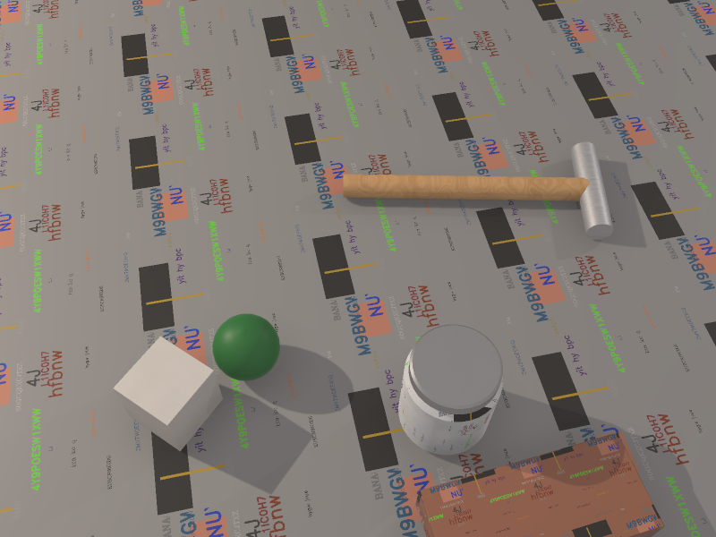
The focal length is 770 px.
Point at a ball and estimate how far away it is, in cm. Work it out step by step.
Pixel: (246, 347)
Edges: (222, 371), (270, 323)
Size in pixels = √((270 - 222)² + (371 - 323)²) = 68 px
Real size ≈ 5.7 cm
Depth = focal length × real size / size in pixels = 770 × 5.7 / 68 = 64.5 cm
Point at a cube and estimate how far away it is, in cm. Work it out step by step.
Pixel: (169, 393)
Edges: (135, 363), (204, 420)
Size in pixels = √((204 - 135)² + (420 - 363)²) = 89 px
Real size ≈ 7.8 cm
Depth = focal length × real size / size in pixels = 770 × 7.8 / 89 = 67.5 cm
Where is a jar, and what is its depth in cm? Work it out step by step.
Pixel: (449, 388)
Edges: (403, 374), (496, 405)
Size in pixels = √((496 - 403)² + (405 - 374)²) = 98 px
Real size ≈ 7.6 cm
Depth = focal length × real size / size in pixels = 770 × 7.6 / 98 = 59.7 cm
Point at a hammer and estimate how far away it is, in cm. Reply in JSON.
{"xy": [501, 188], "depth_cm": 79.7}
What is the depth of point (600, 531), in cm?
59.3
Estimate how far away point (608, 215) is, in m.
0.779
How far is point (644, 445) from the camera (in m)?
0.671
